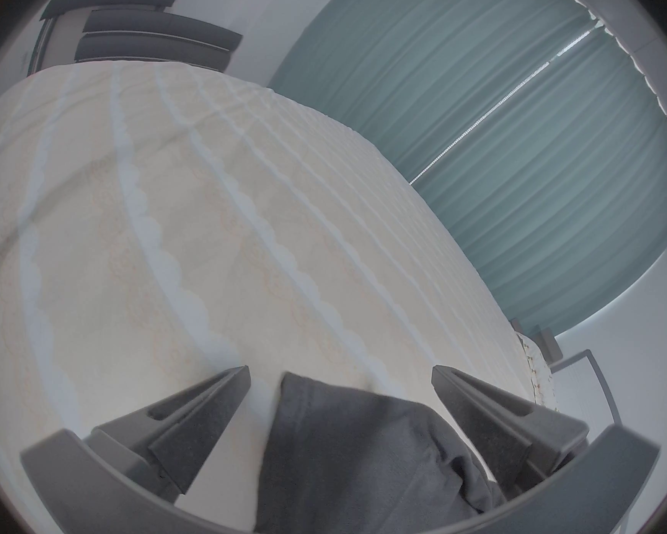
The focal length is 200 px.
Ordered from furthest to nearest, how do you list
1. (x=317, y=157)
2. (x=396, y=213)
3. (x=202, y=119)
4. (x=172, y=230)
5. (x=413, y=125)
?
(x=413, y=125), (x=396, y=213), (x=317, y=157), (x=202, y=119), (x=172, y=230)

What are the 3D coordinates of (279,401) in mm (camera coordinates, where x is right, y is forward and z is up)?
(-28, 87, -68)

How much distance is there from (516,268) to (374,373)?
1.562 meters

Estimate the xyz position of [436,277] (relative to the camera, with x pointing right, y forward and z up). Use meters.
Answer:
(0.199, 0.357, -0.019)

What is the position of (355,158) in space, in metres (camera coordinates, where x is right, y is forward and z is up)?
(0.058, 0.506, 0.299)

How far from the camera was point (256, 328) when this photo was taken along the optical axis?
0.106 meters

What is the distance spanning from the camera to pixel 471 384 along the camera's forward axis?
0.202 ft

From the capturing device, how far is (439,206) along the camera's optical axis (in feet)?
4.051

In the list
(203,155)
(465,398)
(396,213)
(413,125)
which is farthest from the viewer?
(413,125)

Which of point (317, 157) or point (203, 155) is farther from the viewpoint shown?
point (317, 157)

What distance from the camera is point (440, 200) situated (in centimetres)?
121.9

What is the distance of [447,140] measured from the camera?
1.039 metres

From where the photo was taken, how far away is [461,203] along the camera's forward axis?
3.772 ft

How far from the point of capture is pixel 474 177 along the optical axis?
3.437 feet

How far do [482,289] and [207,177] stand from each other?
103.7cm

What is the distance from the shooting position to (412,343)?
18.9 cm

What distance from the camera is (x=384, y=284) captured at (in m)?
0.219

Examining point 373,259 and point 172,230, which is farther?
point 373,259

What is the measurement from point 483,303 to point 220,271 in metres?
0.779

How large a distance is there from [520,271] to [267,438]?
1.673 meters

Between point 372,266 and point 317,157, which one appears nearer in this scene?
point 372,266

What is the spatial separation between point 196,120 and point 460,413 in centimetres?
33.3
